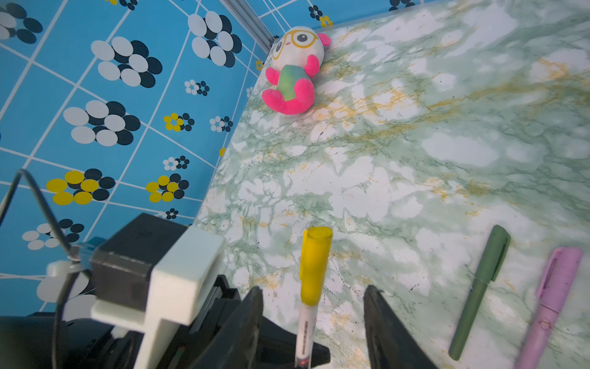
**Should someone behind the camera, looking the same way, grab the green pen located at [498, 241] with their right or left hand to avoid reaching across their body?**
right

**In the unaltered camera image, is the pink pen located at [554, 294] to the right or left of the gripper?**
right

